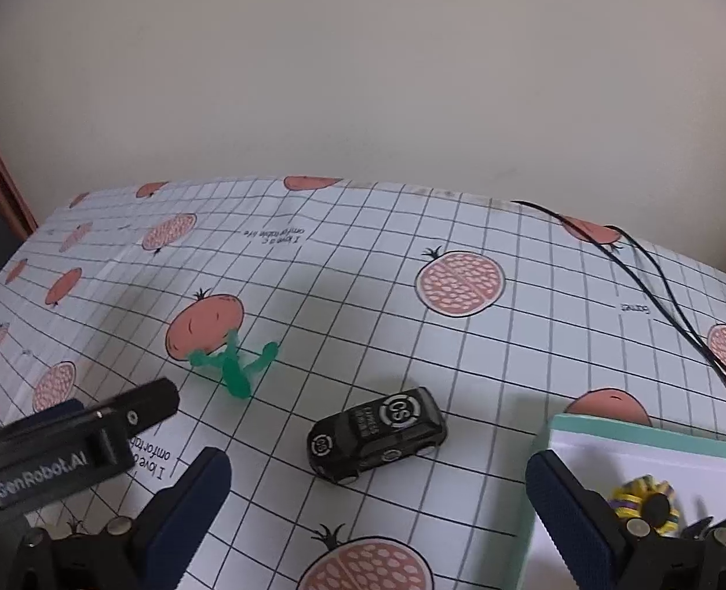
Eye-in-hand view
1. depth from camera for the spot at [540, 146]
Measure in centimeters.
Approximately 30.4 centimeters.
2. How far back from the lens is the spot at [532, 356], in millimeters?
Approximately 206 millimeters.
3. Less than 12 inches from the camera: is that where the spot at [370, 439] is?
Yes.
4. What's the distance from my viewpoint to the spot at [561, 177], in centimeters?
Approximately 31.4 centimeters.
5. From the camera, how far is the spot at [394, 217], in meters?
Approximately 0.320 meters.
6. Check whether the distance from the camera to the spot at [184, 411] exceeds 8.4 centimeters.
Yes.
